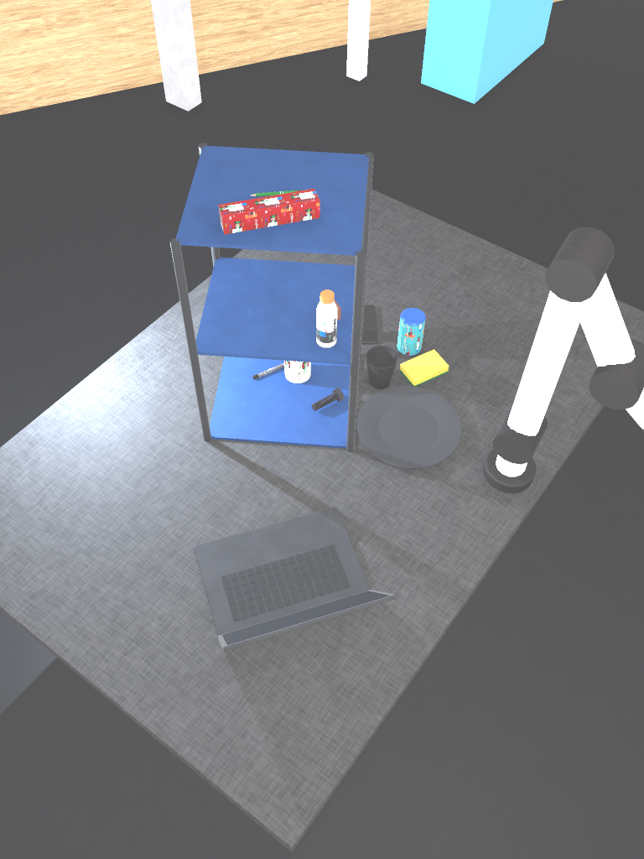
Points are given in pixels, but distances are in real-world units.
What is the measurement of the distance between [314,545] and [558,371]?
656 mm

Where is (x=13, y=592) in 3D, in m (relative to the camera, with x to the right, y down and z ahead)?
(-0.674, 0.357, 1.853)

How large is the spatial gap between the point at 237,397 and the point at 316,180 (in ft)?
2.138

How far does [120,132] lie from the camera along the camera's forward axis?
4.195 m

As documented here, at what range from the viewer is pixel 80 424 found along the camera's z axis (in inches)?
84.30

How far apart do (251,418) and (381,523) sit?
440 mm

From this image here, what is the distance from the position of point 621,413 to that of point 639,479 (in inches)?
11.63

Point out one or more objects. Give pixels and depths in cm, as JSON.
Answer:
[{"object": "bottle", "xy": [326, 320], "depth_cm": 180.7}, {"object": "cup", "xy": [381, 366], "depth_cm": 223.2}]

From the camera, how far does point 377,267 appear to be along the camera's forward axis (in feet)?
8.237

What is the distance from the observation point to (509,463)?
1.971 meters

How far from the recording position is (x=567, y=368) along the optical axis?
226.7 cm

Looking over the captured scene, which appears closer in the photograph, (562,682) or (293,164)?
(293,164)

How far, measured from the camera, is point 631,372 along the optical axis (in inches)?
61.35

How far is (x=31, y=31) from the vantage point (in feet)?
13.268

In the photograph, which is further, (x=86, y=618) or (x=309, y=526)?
(x=309, y=526)

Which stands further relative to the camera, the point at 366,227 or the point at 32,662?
the point at 32,662

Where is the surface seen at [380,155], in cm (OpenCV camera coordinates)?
(28.2, -132.3, 409.3)

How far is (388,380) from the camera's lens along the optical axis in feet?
7.203
